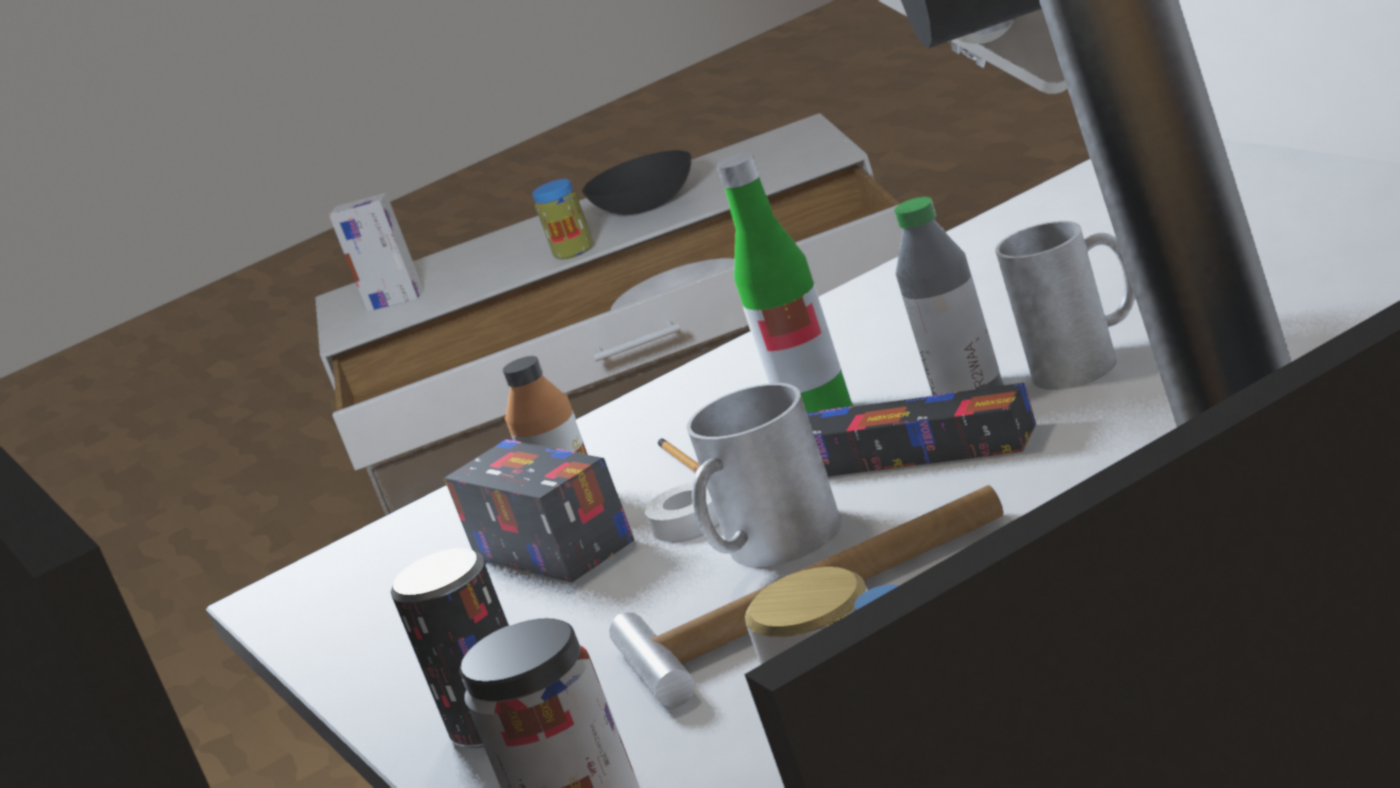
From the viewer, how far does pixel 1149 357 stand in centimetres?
179.4

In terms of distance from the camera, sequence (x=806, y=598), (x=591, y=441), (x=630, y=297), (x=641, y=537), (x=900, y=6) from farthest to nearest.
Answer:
(x=630, y=297) > (x=591, y=441) > (x=641, y=537) > (x=900, y=6) > (x=806, y=598)

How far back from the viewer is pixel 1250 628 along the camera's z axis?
0.874 metres

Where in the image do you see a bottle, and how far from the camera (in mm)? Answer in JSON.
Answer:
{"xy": [780, 294], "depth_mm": 1815}

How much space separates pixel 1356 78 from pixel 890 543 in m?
0.708

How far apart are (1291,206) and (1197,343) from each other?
2.726 feet

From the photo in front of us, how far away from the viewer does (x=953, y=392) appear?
1758mm

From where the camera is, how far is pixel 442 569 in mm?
1535

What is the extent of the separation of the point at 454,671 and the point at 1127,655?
756mm

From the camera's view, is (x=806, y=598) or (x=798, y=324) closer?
(x=806, y=598)

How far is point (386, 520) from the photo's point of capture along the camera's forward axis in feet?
6.515

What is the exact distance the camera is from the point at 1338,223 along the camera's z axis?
192.1cm

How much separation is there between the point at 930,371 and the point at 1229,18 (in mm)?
538

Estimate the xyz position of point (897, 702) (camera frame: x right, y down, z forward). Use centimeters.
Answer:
(6.9, 10.7, 80.3)

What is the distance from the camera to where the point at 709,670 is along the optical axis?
1553 mm

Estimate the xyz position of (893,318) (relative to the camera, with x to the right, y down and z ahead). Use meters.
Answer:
(0.171, -0.067, 2.045)

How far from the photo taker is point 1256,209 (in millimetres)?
2009

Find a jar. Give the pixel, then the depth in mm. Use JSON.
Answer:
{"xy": [543, 710], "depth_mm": 1338}

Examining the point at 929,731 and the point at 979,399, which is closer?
the point at 929,731
